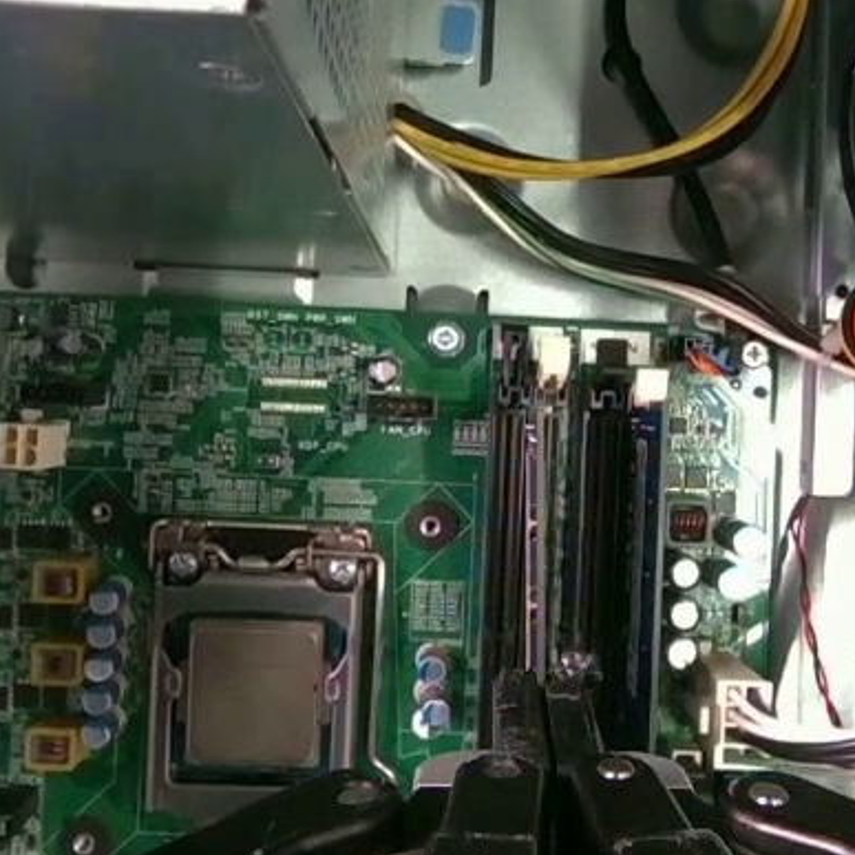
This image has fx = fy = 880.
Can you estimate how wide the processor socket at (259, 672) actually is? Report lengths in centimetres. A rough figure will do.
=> About 3 cm, judging by the image.
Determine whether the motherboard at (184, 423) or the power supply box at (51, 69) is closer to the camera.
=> The power supply box is nearer.
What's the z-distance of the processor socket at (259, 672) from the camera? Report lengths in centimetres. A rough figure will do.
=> Approximately 19 cm.
